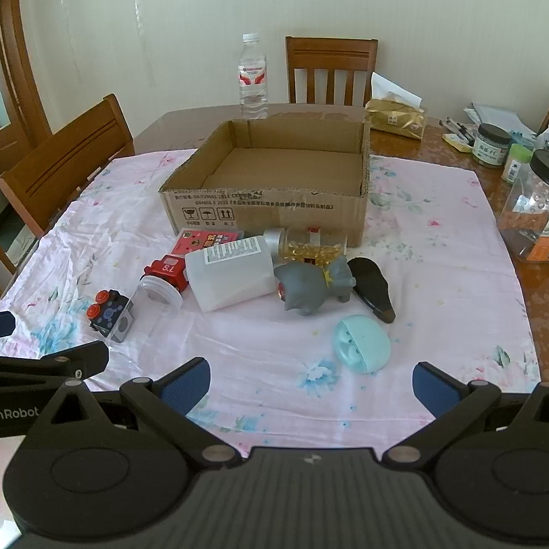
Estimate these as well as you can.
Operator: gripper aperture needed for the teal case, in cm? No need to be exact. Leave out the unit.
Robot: 6
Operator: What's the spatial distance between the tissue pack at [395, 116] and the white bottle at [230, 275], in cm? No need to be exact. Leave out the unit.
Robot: 52
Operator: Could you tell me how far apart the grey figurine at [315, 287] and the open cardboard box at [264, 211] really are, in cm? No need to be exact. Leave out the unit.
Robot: 12
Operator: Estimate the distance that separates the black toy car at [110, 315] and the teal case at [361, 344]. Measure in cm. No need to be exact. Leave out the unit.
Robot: 26
